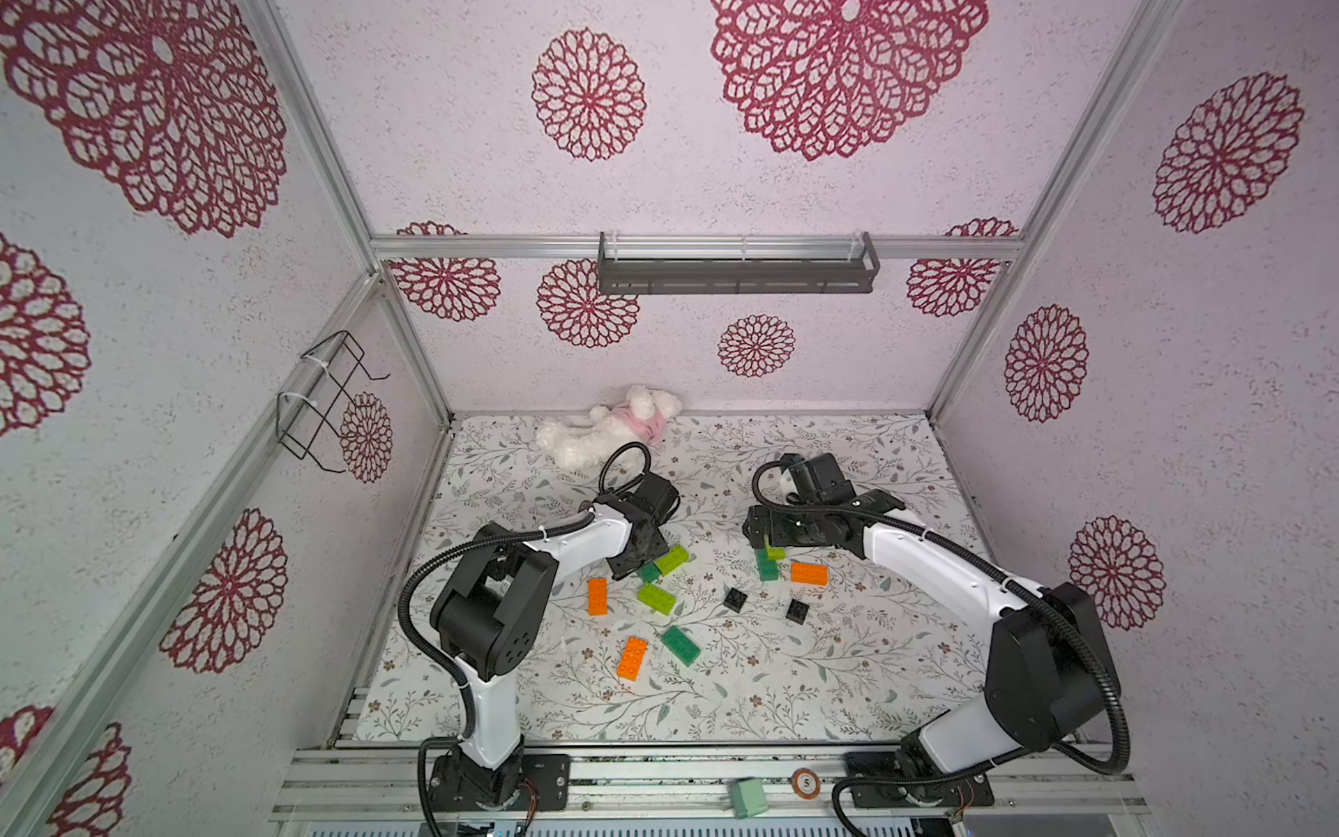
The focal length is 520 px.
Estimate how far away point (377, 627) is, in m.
0.945
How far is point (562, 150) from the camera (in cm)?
83.4
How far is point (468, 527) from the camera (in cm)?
103.9
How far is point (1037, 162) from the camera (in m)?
0.854
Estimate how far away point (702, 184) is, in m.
0.879
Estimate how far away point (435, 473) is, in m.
1.164
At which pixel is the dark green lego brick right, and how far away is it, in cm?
(768, 567), 96.7 cm
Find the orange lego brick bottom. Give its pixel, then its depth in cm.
(630, 665), 85.1 cm
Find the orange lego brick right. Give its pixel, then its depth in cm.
(803, 573), 95.9 cm
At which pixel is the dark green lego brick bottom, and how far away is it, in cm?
(680, 646), 87.1 cm
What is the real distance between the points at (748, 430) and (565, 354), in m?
0.451
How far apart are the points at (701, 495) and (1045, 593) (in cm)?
67.6
